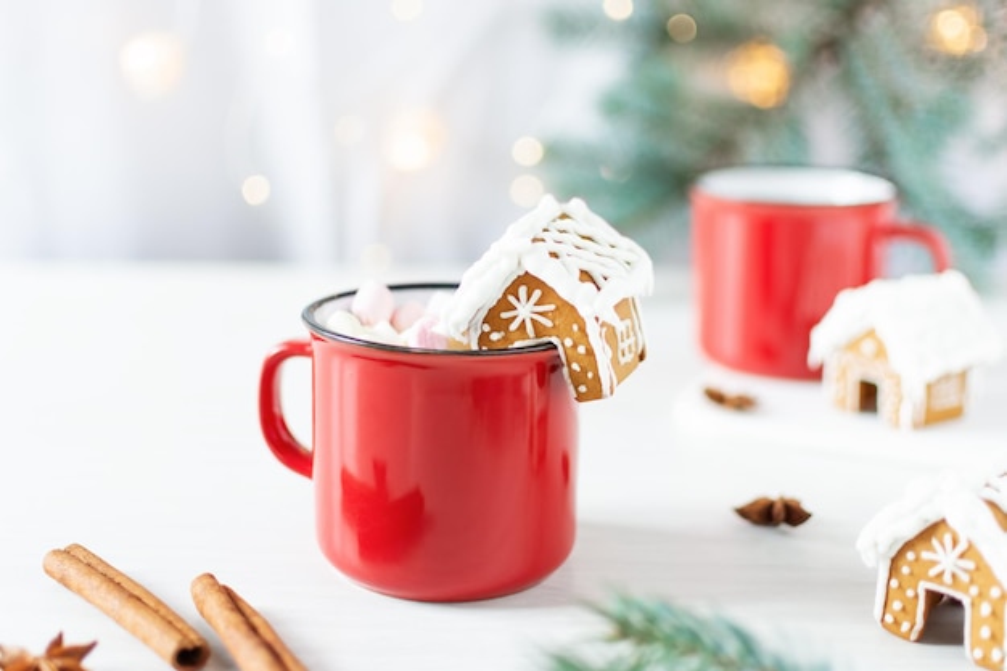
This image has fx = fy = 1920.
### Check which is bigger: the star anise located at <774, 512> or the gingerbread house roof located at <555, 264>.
gingerbread house roof

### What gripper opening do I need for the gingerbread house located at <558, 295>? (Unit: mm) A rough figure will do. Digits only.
55

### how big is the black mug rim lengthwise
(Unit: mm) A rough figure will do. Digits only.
81

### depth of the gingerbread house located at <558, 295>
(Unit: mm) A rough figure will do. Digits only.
589

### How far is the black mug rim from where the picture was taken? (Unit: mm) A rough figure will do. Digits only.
584

